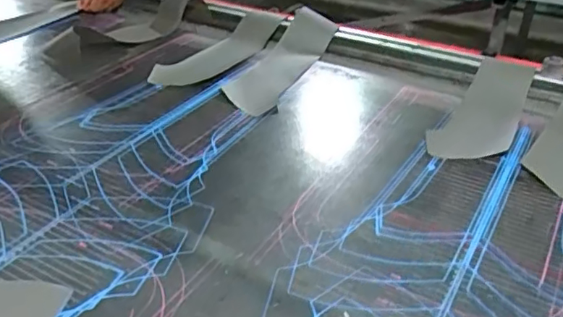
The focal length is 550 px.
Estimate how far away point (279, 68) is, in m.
0.976
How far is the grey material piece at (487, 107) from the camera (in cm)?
88.0
